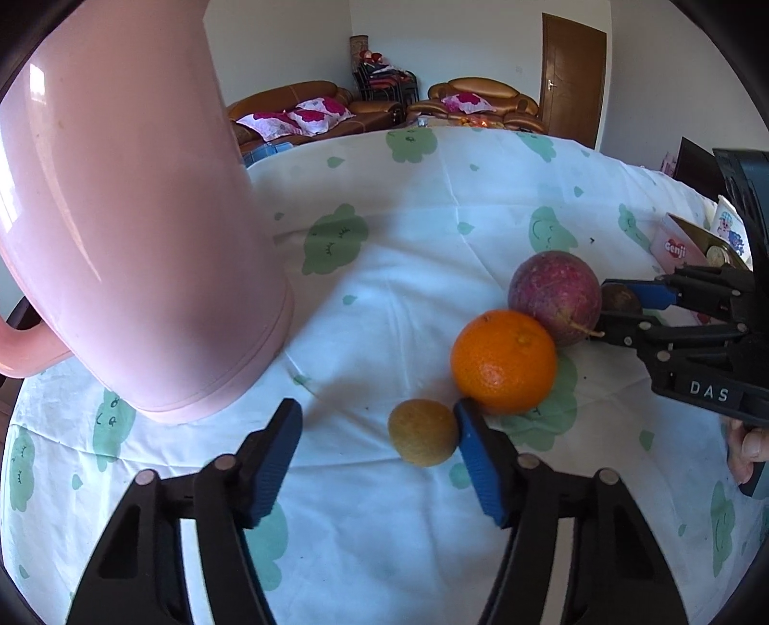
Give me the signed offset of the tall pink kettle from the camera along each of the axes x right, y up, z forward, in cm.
(-8.2, 3.0, 7.3)
